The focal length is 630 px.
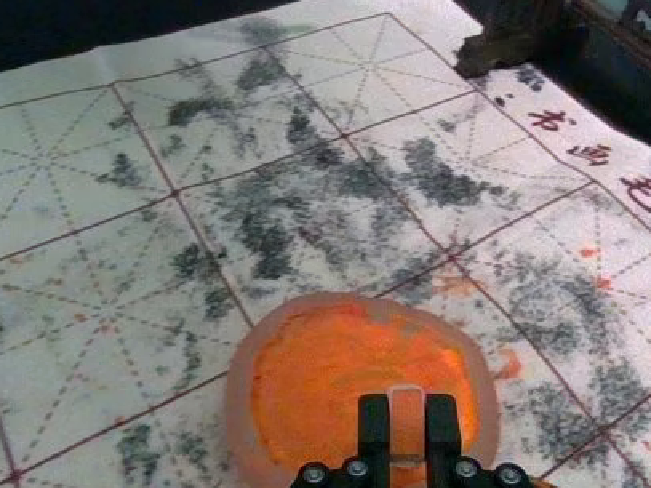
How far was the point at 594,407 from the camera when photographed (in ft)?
0.82

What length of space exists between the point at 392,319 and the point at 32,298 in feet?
0.50

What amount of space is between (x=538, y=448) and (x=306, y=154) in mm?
186

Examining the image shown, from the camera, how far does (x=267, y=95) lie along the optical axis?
14.58 inches

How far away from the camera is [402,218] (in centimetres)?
31.3

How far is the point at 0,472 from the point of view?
0.23 m

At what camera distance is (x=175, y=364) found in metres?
0.26

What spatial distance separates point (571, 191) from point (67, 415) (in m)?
0.26

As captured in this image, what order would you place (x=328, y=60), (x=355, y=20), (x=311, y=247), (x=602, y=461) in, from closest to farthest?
(x=602, y=461), (x=311, y=247), (x=328, y=60), (x=355, y=20)

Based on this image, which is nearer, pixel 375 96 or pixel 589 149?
pixel 589 149

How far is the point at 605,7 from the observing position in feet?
1.10

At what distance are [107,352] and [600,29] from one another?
301mm

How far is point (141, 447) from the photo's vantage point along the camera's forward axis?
241 millimetres

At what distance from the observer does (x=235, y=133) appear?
1.141ft

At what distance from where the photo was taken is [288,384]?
238 millimetres

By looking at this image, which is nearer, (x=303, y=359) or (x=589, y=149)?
(x=303, y=359)

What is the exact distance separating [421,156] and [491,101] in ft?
0.23

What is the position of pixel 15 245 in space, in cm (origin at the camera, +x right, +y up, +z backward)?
(-13.9, 0.0, -29.5)

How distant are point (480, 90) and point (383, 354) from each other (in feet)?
0.68

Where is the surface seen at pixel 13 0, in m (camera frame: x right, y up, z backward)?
(-0.203, 0.159, -0.417)

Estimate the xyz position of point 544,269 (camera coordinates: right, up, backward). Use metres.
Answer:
(0.103, -0.012, -0.291)

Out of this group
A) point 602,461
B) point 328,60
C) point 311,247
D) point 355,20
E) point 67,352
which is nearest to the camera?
point 602,461

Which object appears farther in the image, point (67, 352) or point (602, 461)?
point (67, 352)
